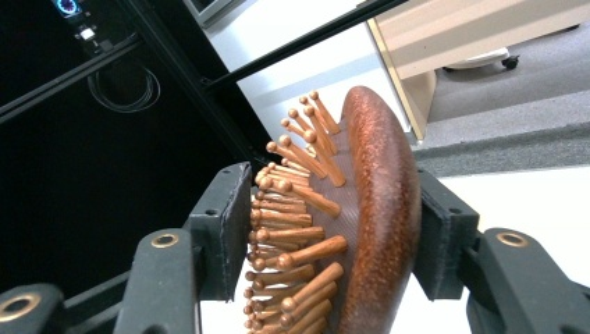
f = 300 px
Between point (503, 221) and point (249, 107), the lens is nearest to point (503, 221).
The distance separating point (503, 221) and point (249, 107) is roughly 45.7 inches.
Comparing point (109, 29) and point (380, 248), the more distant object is point (109, 29).
